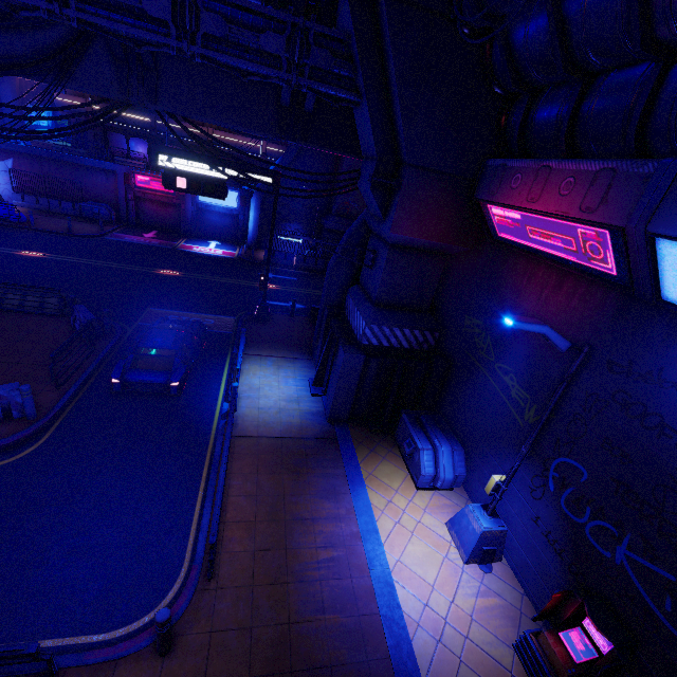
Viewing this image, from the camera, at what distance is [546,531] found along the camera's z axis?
749cm

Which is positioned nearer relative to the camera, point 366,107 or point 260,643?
point 260,643

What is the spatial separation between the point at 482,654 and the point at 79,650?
728 cm

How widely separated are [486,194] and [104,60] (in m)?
12.2

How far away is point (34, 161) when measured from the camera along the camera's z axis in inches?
1070

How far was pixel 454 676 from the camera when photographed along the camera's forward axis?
20.4 feet

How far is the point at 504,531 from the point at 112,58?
56.9 ft

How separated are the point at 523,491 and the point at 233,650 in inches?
273

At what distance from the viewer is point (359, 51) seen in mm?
8109

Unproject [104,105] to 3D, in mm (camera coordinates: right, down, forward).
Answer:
(-20885, -20790, 30172)

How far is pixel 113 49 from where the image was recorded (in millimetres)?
10039

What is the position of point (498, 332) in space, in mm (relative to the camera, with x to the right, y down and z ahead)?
(4520, -164, 9547)

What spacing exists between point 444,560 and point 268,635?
14.2 feet

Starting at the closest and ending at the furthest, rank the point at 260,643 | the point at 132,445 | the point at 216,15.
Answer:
the point at 260,643
the point at 216,15
the point at 132,445

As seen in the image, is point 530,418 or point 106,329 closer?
point 530,418

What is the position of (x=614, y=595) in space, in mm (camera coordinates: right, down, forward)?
(4935, 4594, 6062)

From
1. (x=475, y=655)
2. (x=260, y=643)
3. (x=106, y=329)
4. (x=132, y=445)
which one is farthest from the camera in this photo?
(x=106, y=329)

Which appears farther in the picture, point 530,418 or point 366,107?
point 366,107

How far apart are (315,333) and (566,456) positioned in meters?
10.4

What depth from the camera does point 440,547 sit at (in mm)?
8445

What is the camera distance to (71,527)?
7316 millimetres

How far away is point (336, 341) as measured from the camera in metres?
12.0

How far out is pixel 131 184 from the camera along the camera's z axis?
28.7 meters
